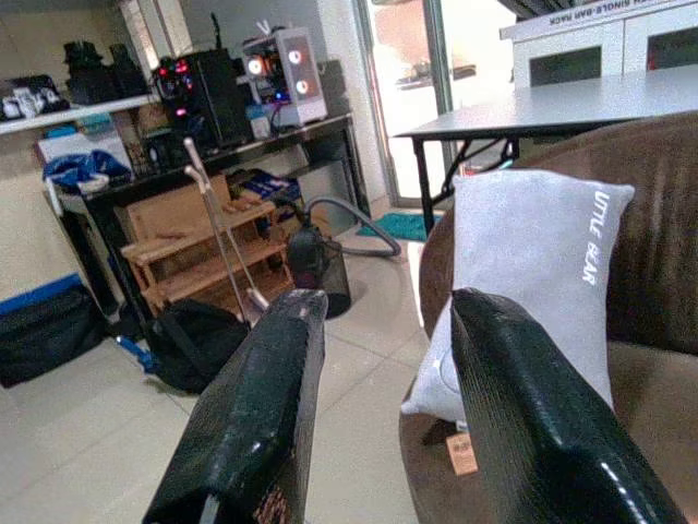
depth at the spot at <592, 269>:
618 millimeters
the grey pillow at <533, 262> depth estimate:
614 millimeters
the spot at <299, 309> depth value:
83 millimeters
